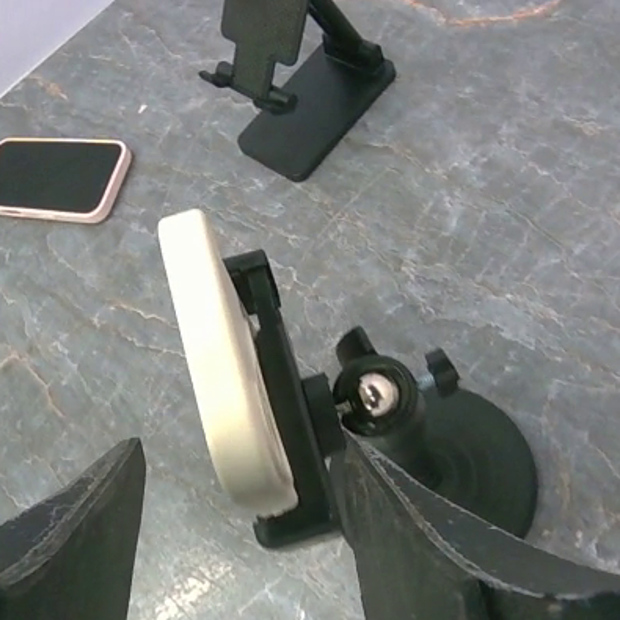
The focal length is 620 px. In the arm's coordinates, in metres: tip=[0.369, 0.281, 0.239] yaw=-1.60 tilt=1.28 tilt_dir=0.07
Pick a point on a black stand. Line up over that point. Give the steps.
Black stand: at (272, 137)
Spot straight below the gripper: (245, 458)
Gap right in the picture ≈ -0.048 m, ignoring height (the point only appears right of the landing spot because of the viewpoint)
Gap up in the picture ≈ 0.305 m
Picture right, in the arm's axes = (cos(yaw), sin(yaw)) = (cos(-1.60), sin(-1.60)) = (-0.029, -1.000)
Picture up, in the arm's axes = (-sin(yaw), cos(yaw)) = (1.000, -0.029)
Move = gap right × picture right + gap up × picture up = -0.048 × (-0.029, -1.000) + 0.305 × (1.000, -0.029) = (0.306, 0.039) m
Goal = tip + move = (0.369, 0.281) + (0.306, 0.039) = (0.675, 0.320) m
Length of the move = √(0.306² + 0.039²) = 0.308 m
Lined up already (within 0.02 m)? 0.308 ≥ 0.02, so no
